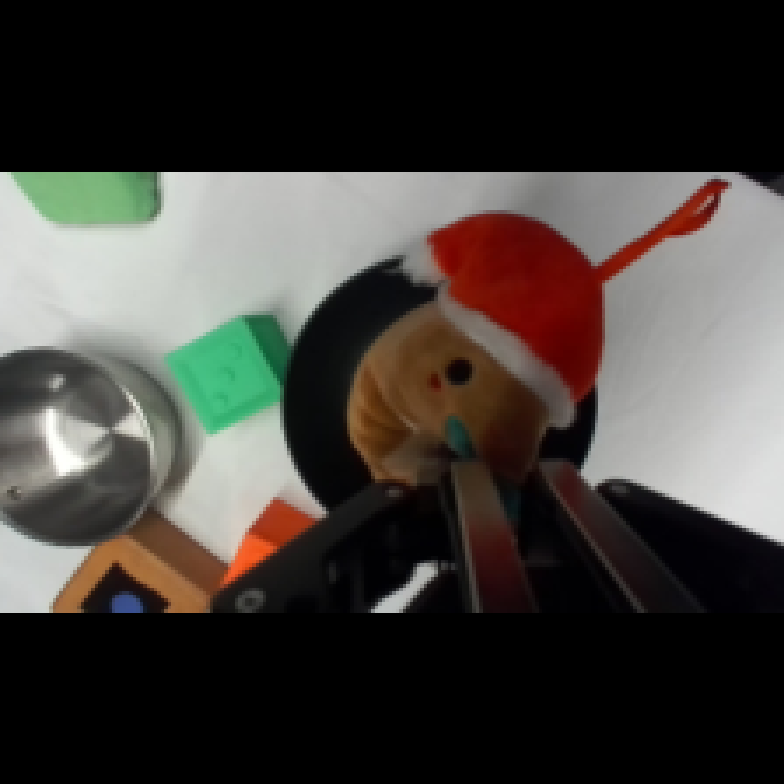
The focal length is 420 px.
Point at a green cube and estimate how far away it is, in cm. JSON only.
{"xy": [229, 369], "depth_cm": 25.3}
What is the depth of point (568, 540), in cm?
9.2
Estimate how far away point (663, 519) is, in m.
0.10
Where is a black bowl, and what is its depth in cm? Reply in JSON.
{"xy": [320, 358], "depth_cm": 25.9}
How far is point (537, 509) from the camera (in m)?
0.11
